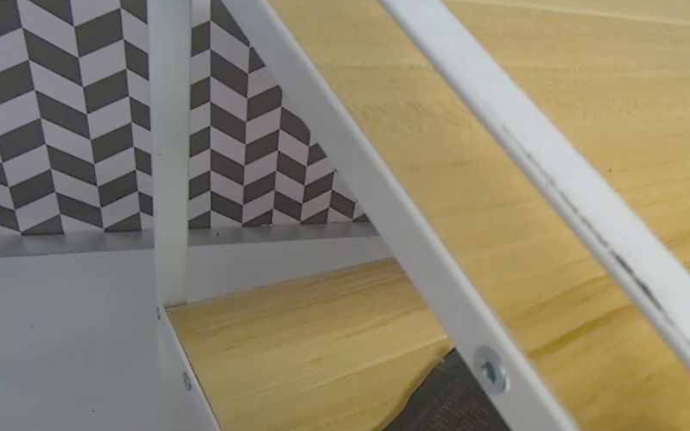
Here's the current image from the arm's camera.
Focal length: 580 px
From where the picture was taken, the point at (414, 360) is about 29.8cm away.
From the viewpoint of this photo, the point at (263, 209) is 57.2cm away.
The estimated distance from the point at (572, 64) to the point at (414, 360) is 17.5cm.
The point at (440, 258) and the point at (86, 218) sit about 48.3cm from each other.
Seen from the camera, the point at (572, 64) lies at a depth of 16.9cm.
